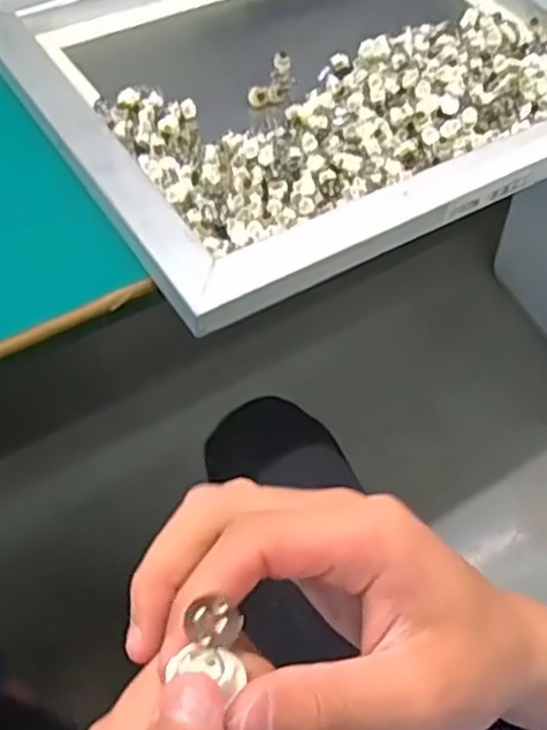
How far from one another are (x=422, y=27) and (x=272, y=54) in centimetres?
14.7

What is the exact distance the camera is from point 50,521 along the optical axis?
121.7 cm

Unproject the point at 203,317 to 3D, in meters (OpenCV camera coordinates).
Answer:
(-0.047, -0.031, 0.492)

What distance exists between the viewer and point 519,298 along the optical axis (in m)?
1.50

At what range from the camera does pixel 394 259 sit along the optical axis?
1284mm

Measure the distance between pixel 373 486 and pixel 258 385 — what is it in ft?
0.91

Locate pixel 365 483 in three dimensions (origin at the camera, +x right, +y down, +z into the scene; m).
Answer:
(0.168, 0.217, 1.295)

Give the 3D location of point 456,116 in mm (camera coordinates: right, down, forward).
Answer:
(153, -204, 635)

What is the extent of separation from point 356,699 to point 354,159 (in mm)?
475

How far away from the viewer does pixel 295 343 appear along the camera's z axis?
1289mm

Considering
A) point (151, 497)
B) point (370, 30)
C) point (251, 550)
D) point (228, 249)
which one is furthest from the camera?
point (151, 497)

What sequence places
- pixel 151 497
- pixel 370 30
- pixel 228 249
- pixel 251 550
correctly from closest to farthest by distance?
1. pixel 251 550
2. pixel 228 249
3. pixel 370 30
4. pixel 151 497

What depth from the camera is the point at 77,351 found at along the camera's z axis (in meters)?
1.23

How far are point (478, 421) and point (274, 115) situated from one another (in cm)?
80.1

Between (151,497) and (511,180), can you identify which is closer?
(511,180)

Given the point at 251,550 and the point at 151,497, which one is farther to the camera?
the point at 151,497

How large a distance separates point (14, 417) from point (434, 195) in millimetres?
861

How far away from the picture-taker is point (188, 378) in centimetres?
127.8

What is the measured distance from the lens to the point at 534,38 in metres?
0.70

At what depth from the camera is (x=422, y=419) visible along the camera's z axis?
1300 mm

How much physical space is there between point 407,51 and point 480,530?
85.8 centimetres

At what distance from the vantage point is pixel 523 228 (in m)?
1.42

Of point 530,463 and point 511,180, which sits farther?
point 530,463
